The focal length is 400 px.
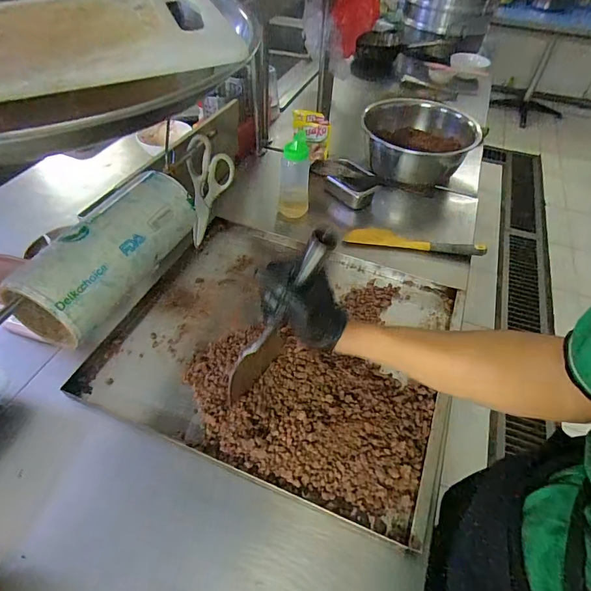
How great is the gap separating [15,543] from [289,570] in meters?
0.385

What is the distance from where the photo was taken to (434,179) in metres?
1.212

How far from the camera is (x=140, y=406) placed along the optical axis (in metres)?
0.691

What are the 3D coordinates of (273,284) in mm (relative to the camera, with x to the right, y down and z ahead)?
(-22, -11, 396)

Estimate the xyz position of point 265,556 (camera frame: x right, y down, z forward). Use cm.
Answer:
(-4.0, 35.5, 54.4)

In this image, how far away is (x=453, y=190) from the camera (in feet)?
3.913

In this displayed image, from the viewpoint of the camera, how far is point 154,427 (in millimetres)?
666

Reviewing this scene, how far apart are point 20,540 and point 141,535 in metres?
0.172

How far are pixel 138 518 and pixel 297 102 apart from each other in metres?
1.548

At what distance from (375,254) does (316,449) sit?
21.26 inches

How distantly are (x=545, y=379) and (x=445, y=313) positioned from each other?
42.9 cm

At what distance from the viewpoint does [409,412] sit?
2.150 feet

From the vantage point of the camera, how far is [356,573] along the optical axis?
1.741 feet

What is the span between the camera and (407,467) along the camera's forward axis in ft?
1.976

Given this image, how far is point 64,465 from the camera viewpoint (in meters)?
0.632

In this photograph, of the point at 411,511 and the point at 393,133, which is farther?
the point at 393,133

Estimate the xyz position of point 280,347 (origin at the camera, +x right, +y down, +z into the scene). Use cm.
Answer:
(-2.6, 9.4, 71.6)

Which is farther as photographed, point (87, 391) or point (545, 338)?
point (87, 391)

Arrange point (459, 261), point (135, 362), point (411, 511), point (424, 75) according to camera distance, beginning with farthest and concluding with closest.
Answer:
1. point (424, 75)
2. point (459, 261)
3. point (135, 362)
4. point (411, 511)

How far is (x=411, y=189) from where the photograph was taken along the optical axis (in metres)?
1.109

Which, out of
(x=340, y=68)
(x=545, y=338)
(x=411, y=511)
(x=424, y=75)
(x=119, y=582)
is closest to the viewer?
(x=545, y=338)

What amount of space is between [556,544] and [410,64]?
2.082 m

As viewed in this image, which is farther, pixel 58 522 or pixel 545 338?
pixel 58 522
